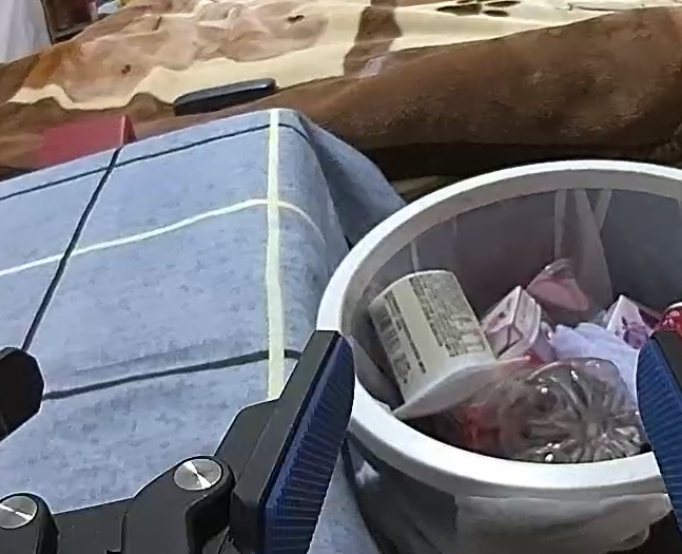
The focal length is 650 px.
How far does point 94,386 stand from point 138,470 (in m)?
0.07

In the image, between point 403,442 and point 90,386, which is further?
point 90,386

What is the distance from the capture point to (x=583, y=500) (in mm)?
189

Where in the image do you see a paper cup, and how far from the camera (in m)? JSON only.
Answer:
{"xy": [425, 326], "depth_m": 0.302}

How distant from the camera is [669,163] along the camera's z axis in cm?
65.4

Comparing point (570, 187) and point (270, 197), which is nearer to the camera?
point (570, 187)

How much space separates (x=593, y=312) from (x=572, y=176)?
89 millimetres

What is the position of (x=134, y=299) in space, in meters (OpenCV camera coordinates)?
(-0.120, 0.015, 0.364)

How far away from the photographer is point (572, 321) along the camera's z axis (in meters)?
0.36

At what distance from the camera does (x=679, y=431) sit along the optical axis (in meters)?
0.09

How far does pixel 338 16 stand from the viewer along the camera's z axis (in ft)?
3.35

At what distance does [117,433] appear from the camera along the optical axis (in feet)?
0.90

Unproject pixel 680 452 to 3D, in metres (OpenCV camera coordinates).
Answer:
(0.048, 0.027, 0.084)

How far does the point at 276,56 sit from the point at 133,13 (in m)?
0.77

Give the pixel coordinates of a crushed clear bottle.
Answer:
(567, 416)

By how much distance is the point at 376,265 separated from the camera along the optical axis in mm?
345

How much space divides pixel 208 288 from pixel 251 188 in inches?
4.37

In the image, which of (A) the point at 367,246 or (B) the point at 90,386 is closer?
(B) the point at 90,386

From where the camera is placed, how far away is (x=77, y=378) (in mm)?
315
